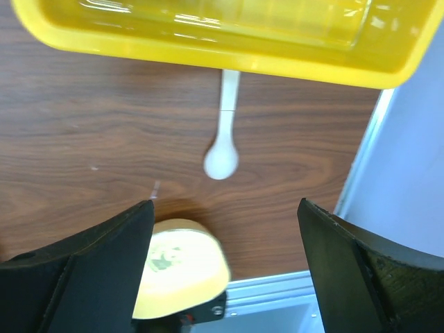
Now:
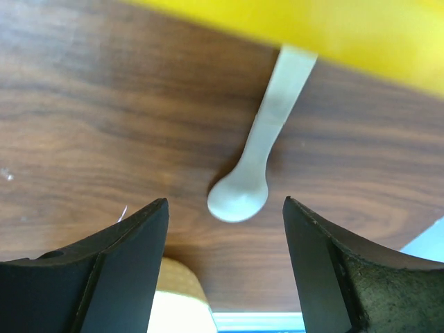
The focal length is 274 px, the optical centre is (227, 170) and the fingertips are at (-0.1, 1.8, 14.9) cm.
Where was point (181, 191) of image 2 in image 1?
[188, 163]
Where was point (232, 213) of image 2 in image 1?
[220, 173]
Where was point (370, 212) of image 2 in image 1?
[306, 163]
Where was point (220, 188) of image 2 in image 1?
[210, 158]
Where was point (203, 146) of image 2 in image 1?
[196, 132]
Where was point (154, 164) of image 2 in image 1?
[171, 147]
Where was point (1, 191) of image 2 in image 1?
[88, 179]
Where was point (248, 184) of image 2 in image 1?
[225, 153]
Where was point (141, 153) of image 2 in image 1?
[164, 141]
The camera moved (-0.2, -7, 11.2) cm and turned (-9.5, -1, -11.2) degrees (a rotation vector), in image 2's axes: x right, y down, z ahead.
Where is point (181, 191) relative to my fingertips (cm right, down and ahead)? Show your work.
Same point in image 1: (188, 163)
Lens distortion: small
Corrected for the turn = (188, 163) rotated by (9.5, 1, 11.2) degrees = (199, 110)
Parallax in y = 110 - 191 = -81 px
Pixels from centre = 110 - 170 = -60 px
Depth = (focal length * move down - pixels from centre * move ahead) / parallax = (274 * (-7) - (-60) * 11.2) / (-81) = (-1918 - (-672)) / (-81) = -1246 / (-81) = 15.4 cm
Right of the camera = (x - centre x) * depth / focal length = (181 - 227) * 15.4 / 274 = -2.6 cm
Down from the camera = (y - centre y) * depth / focal length = (191 - 170) * 15.4 / 274 = 1.2 cm
Offset = (right, down, depth) - fingertips = (-2.6, 1.2, 15.4) - (-0.1, 1.8, 14.9) = (-2.5, -0.6, 0.5) cm
Between the fingers? maybe
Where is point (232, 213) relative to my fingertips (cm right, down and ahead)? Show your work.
Same point in image 1: (220, 173)
Lens distortion: small
Corrected for the turn = (220, 173) rotated by (9.5, 1, 11.2) degrees = (229, 127)
Parallax in y = 127 - 213 = -86 px
Pixels from centre = 127 - 170 = -43 px
Depth = (focal length * move down - pixels from centre * move ahead) / parallax = (274 * (-7) - (-43) * 11.2) / (-86) = (-1918 - (-481.6)) / (-86) = -1436.4 / (-86) = 16.7 cm
Right of the camera = (x - centre x) * depth / focal length = (232 - 227) * 16.7 / 274 = 0.3 cm
Down from the camera = (y - centre y) * depth / focal length = (213 - 170) * 16.7 / 274 = 2.6 cm
Offset = (right, down, depth) - fingertips = (0.3, 2.6, 16.7) - (-0.1, 1.8, 14.9) = (0.4, 0.8, 1.8) cm
Between the fingers? no
